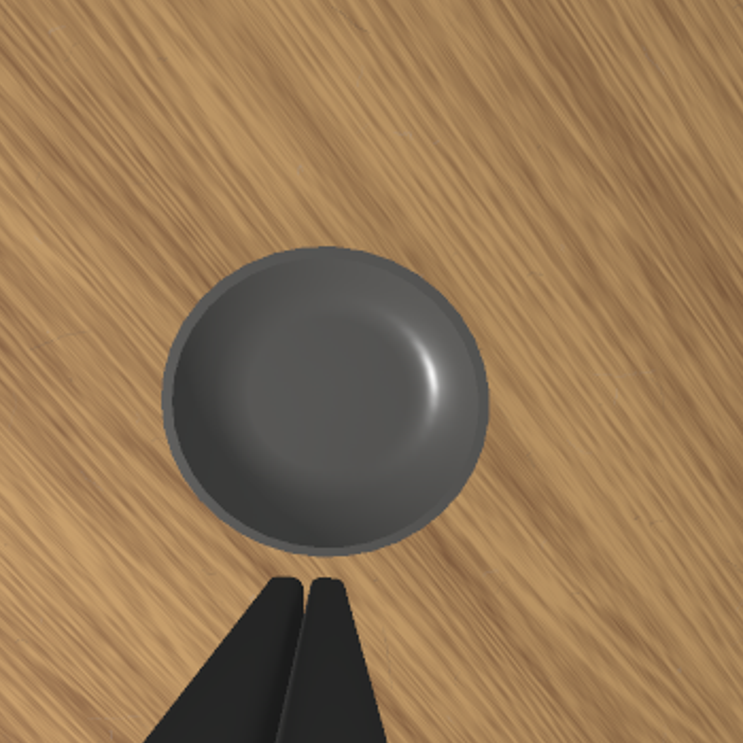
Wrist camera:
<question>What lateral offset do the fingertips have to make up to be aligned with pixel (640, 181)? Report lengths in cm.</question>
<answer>Something like 8.0 centimetres right.</answer>
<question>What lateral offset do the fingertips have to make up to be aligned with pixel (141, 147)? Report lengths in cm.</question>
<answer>Something like 5.7 centimetres left.</answer>
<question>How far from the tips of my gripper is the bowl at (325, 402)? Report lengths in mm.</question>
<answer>About 113 millimetres.</answer>
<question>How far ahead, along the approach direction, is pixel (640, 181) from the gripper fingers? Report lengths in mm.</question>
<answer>Close to 119 millimetres.</answer>
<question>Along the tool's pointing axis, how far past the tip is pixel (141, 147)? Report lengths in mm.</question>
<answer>About 115 millimetres, forward only.</answer>
